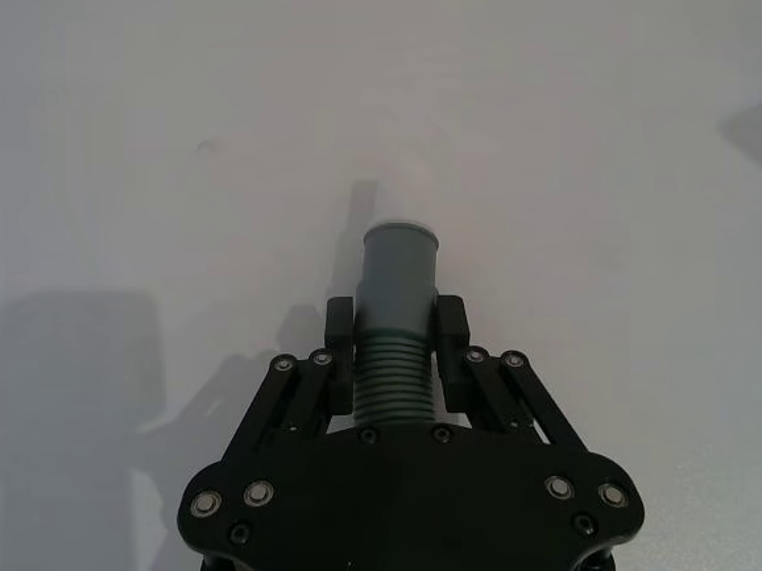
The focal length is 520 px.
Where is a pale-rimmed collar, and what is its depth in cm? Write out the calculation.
Location: (400, 239)
Opposite edges: (355, 322), (432, 325)
Apparent size = √((432 − 355)² + (325 − 322)²) = 77 px
Actual size ≈ 2.3 cm
Depth = focal length × actual size / apparent size = 520 × 2.3 / 77 = 15.5 cm
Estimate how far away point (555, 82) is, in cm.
22.1
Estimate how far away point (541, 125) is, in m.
0.214
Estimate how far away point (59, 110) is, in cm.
23.3
